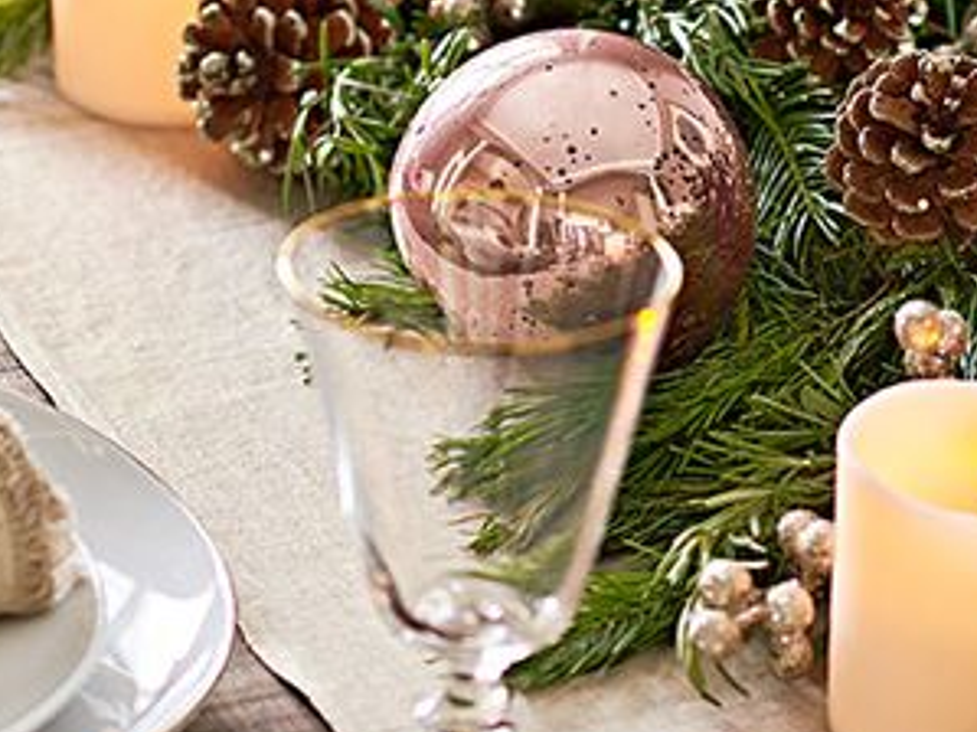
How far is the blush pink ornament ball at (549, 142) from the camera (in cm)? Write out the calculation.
Opposite edges: (388, 194), (754, 194)
Real size ≈ 8.9 cm
Apparent size = 754 - 388 = 366 px
Focal length ≈ 6390 px
Distance = focal length · real size / apparent size = 6390 · 8.9 / 366 = 155.4 cm
